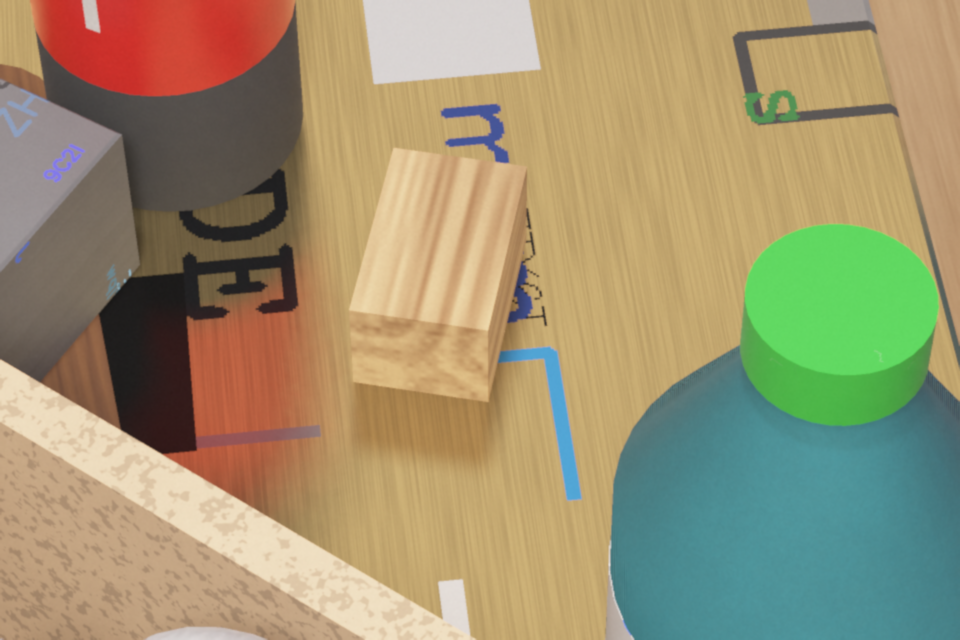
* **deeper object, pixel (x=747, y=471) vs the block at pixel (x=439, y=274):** the block at pixel (x=439, y=274)
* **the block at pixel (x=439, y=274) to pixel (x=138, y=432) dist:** 75 millimetres
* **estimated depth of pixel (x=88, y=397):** 716 millimetres
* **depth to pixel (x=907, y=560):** 517 millimetres
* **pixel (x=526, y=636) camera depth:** 677 millimetres
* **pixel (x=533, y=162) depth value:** 758 millimetres
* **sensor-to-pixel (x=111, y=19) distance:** 700 millimetres
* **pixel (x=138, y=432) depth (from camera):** 710 millimetres
